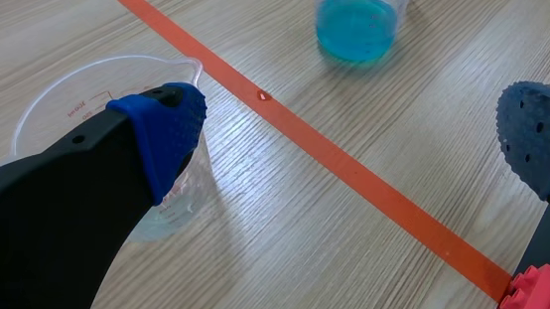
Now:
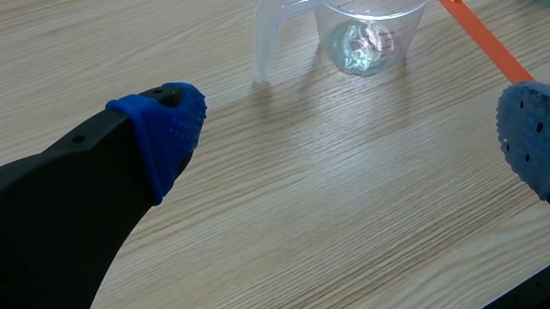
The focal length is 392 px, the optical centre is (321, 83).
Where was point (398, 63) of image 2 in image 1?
[208, 202]
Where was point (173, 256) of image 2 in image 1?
out of view
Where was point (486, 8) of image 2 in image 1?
[300, 97]
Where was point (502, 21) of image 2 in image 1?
[319, 107]
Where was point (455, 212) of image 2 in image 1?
out of view
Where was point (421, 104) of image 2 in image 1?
[245, 249]
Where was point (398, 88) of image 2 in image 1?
[214, 237]
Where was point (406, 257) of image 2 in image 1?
out of view
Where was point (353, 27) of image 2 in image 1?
hidden
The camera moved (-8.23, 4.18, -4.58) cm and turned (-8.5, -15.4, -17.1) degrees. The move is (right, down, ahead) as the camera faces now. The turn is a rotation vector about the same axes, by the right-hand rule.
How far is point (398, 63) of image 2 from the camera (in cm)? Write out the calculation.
Same point in image 1: (208, 202)
Lens distortion: small
With the camera's turn undone = (208, 202) rotated by (8.5, 15.4, 17.1) degrees = (297, 117)
Shift in x = 297 - 398 = -101 px
Pixels from centre = 297 - 321 = -24 px
Depth = (focal length * move right - pixels from centre * move ahead) / shift = (392 * (-8.23) - (-24) * (-4.58)) / (-101) = (-3226.16 - 109.92) / (-101) = -3336.08 / (-101) = 33.0 cm
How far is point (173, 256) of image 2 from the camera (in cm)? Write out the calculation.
Same point in image 1: out of view, so can't triangulate
Depth: about 25.0 cm
